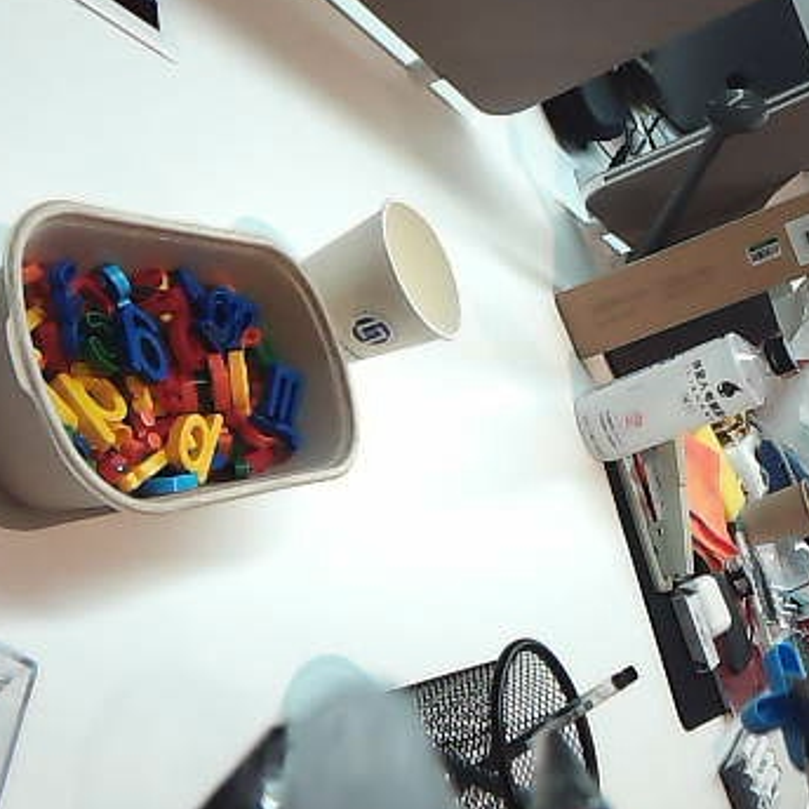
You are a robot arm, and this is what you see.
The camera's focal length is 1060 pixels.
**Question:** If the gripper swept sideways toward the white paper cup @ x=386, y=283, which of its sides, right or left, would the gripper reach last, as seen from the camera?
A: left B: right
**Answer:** A

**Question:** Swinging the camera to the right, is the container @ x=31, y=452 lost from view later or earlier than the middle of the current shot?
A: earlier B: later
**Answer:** A

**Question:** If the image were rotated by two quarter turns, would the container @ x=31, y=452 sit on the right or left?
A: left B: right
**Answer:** B

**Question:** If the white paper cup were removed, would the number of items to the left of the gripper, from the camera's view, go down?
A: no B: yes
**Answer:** B

